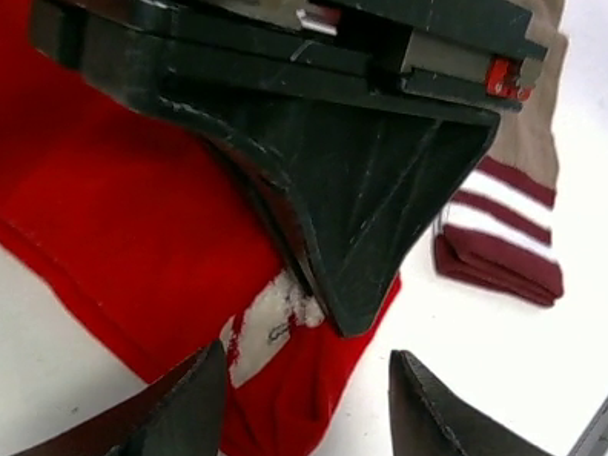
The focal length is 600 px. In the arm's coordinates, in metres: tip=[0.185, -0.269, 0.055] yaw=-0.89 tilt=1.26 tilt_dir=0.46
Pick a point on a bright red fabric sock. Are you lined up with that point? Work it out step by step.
Bright red fabric sock: at (111, 201)
Going straight down, the gripper lands at: (240, 379)
Error right in the image ≈ -0.043 m
Error up in the image ≈ 0.045 m
Image right, in the arm's axes = (cos(yaw), sin(yaw)) = (cos(-0.89), sin(-0.89)) = (0.629, -0.777)
Image up, in the arm's axes = (-sin(yaw), cos(yaw)) = (0.777, 0.629)
Move = error right × image right + error up × image up = -0.043 × (0.629, -0.777) + 0.045 × (0.777, 0.629) = (0.008, 0.062) m
Goal = tip + move = (0.185, -0.269) + (0.008, 0.062) = (0.193, -0.207) m
Distance to move = √(0.008² + 0.062²) = 0.063 m
Lined up (within 0.02 m)? 0.063 ≥ 0.02, so no
